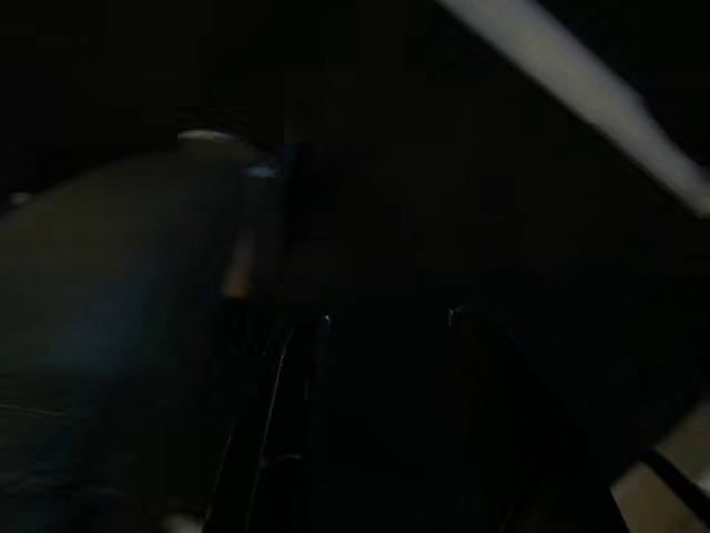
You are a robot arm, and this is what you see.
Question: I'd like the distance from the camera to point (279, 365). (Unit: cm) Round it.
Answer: 8

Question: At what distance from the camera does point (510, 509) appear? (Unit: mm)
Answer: 69

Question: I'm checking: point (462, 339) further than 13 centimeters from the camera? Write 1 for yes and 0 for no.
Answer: 0

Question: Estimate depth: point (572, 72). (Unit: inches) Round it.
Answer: 21

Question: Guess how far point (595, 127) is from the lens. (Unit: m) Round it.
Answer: 0.55

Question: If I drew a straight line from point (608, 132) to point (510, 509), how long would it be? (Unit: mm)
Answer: 594

